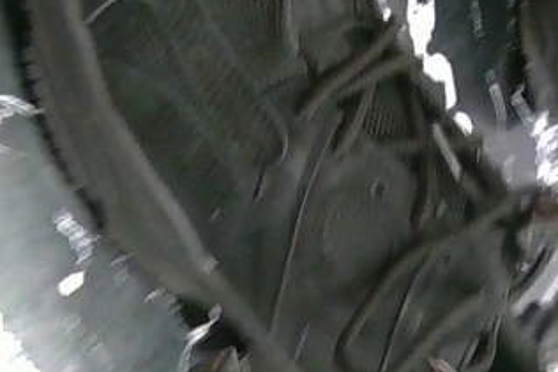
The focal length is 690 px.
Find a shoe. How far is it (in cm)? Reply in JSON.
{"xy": [253, 129], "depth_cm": 19.1}
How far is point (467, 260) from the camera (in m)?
0.21
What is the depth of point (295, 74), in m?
0.19
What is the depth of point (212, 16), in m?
0.18
